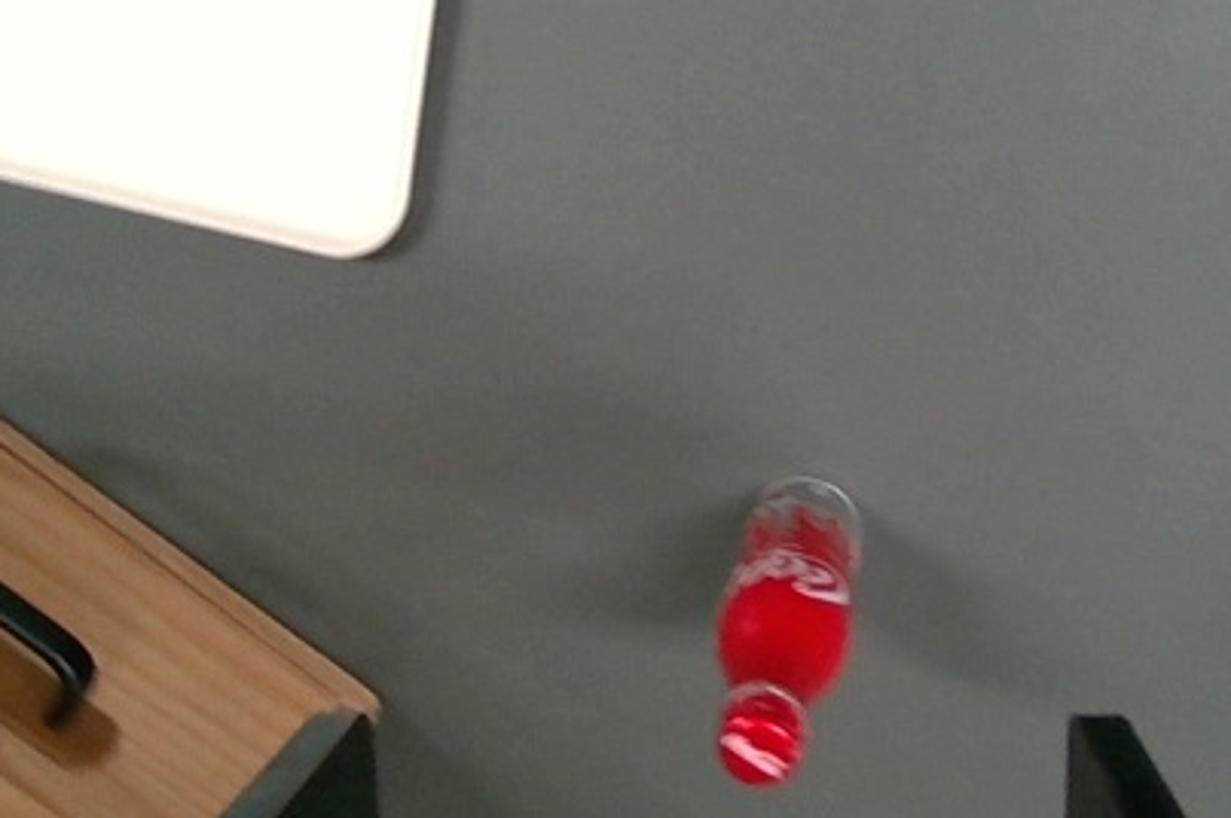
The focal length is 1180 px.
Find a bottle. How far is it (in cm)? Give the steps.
Location: (783, 611)
Edges: (720, 623), (848, 640)
Size in pixels = √((848 - 720)² + (640 - 623)²) = 129 px
True size ≈ 5.0 cm
Depth = focal length × true size / size in pixels = 1180 × 5.0 / 129 = 45.7 cm
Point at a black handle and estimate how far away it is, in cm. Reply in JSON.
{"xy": [56, 648], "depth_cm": 46.9}
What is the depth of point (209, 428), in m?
0.585
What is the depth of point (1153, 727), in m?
0.589
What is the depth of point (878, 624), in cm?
58.5
